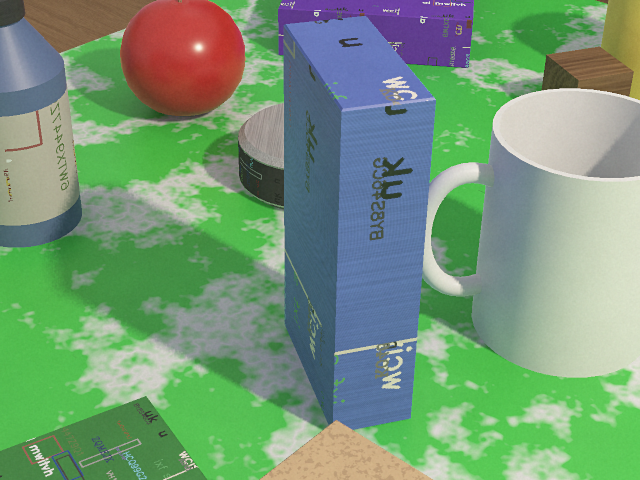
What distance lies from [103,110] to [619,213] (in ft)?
1.327

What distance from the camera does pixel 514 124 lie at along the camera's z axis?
56.2 centimetres

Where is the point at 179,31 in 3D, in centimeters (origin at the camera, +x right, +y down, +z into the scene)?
(-9.0, -13.4, 72.5)

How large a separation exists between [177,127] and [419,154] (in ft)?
1.133

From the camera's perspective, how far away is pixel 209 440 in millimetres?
515

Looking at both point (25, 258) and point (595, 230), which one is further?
point (25, 258)

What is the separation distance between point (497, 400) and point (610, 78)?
294mm

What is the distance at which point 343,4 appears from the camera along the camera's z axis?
845 mm

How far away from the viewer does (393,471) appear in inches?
15.98

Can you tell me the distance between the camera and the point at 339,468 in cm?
40.7

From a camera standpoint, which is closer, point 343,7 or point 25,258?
point 25,258

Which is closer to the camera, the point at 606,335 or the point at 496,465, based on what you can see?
the point at 496,465

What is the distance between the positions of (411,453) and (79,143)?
13.58 inches

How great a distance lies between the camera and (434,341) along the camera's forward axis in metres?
0.577

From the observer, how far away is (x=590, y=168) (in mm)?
587

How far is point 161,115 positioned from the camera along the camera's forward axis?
0.776m

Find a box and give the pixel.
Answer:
(354, 216)

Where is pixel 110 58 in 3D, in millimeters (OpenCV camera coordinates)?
(-157, -136, 851)
